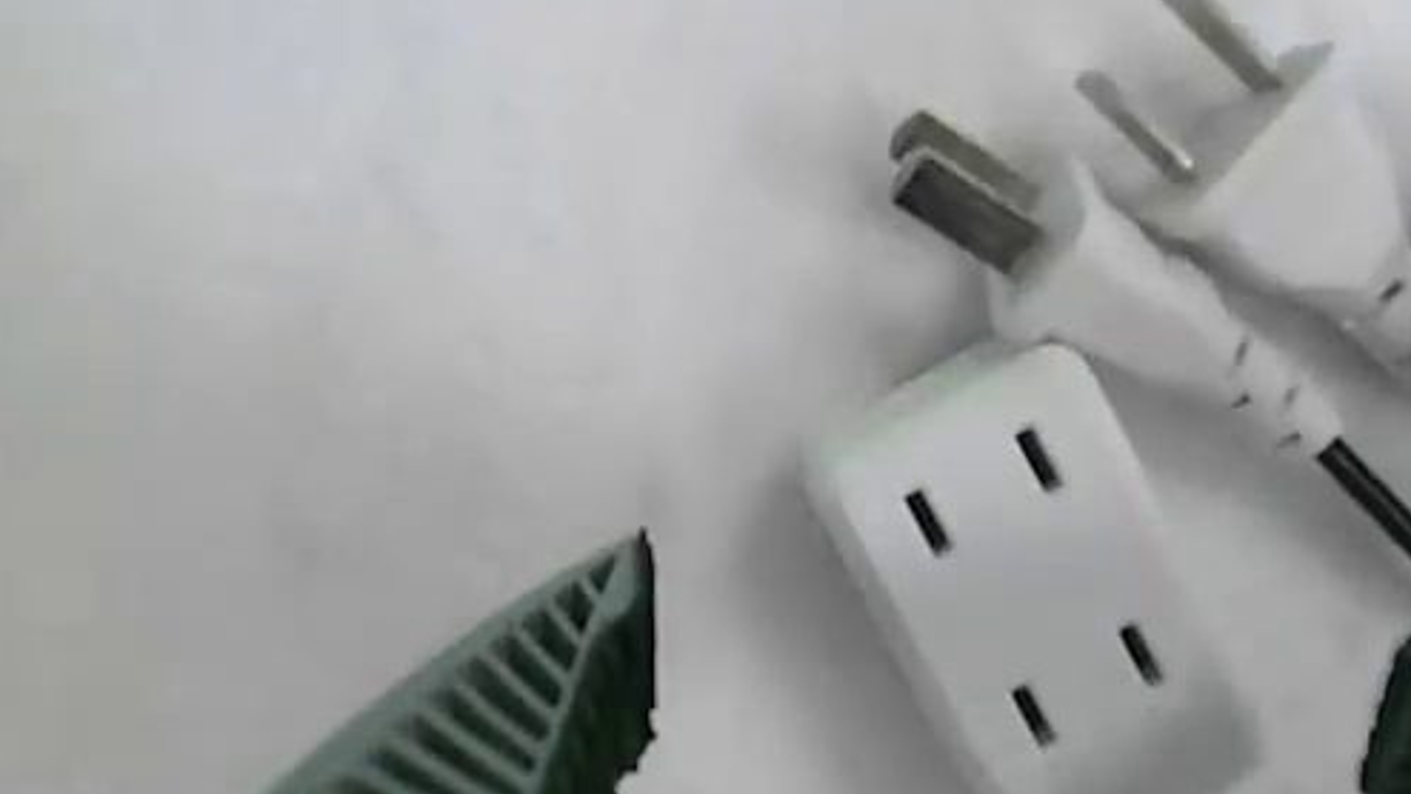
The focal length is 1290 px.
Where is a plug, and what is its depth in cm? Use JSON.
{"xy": [986, 506], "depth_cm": 13.0}
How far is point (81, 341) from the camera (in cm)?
14.2
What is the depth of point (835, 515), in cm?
13.3
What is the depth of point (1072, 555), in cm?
13.0
